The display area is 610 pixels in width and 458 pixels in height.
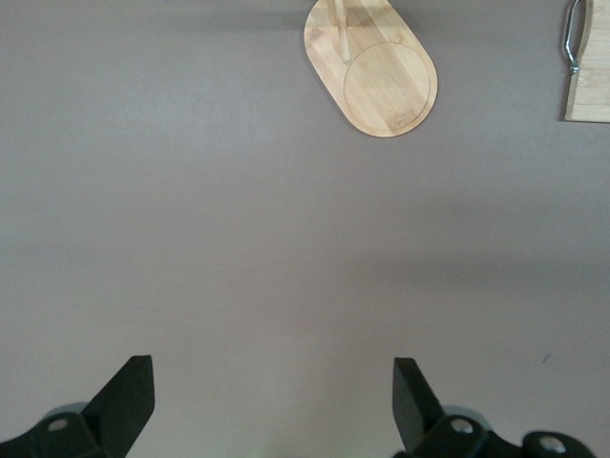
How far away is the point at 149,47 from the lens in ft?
1.92

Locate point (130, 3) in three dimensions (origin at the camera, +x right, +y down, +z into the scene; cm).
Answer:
(-25.2, -32.5, 57.7)

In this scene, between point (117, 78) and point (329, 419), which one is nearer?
point (117, 78)

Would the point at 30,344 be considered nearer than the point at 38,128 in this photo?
No

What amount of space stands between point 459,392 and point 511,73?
0.49 m

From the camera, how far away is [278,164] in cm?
60.5

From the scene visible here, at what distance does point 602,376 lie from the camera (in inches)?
24.89

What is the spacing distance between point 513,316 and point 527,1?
1.465 ft

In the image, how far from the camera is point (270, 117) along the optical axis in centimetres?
59.3

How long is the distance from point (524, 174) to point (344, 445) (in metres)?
0.52

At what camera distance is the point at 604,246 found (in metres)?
0.60

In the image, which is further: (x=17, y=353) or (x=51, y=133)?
(x=17, y=353)

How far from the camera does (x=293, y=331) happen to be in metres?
0.65

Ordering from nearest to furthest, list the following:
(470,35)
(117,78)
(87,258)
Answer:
(470,35), (117,78), (87,258)

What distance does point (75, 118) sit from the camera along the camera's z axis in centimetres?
61.2

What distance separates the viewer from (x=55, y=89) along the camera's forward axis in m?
0.61

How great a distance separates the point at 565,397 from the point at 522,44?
1.759 ft

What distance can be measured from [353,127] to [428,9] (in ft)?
0.61

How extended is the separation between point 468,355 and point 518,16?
1.625ft

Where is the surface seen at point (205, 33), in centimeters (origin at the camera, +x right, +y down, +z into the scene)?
(-14.4, -28.2, 57.8)

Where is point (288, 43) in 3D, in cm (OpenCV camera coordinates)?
(-2.4, -26.3, 57.4)

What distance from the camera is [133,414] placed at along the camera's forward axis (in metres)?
0.14

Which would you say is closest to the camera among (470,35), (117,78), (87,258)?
(470,35)
